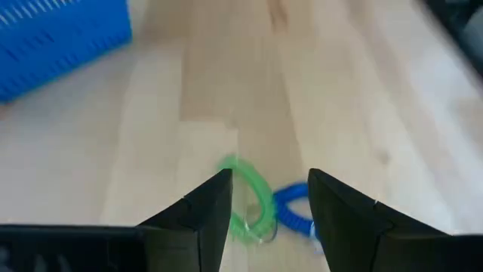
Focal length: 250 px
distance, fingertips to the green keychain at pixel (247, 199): 65 mm
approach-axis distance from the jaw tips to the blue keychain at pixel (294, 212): 41 mm
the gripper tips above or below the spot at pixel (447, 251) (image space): above
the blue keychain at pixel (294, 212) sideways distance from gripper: right 24 mm
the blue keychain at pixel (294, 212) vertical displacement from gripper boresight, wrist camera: down 48 mm
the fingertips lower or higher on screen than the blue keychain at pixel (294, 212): higher
